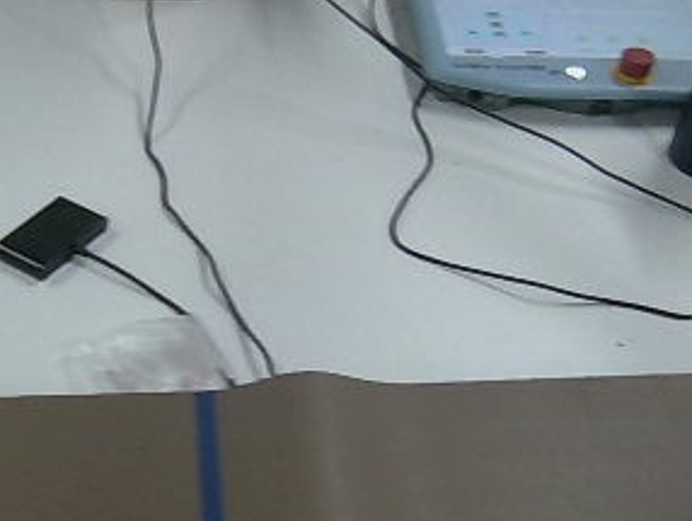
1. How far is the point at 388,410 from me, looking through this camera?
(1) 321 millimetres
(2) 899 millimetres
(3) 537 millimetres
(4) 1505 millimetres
3
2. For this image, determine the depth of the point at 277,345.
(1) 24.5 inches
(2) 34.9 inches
1
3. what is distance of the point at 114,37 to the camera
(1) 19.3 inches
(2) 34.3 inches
2
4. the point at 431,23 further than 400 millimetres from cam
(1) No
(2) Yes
2
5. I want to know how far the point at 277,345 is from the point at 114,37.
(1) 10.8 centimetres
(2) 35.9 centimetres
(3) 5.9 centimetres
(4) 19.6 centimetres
2
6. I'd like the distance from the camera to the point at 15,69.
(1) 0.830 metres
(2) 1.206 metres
1
